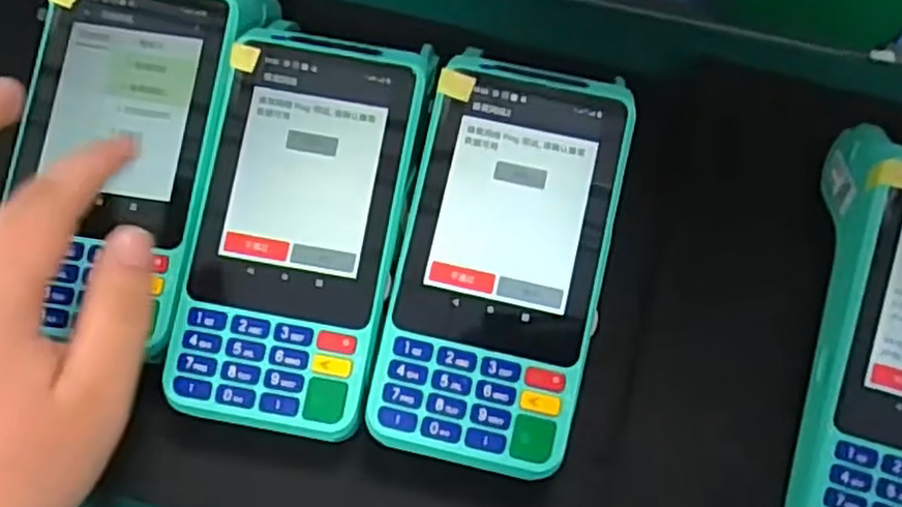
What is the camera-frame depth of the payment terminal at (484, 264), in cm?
28.2
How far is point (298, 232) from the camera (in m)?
0.252
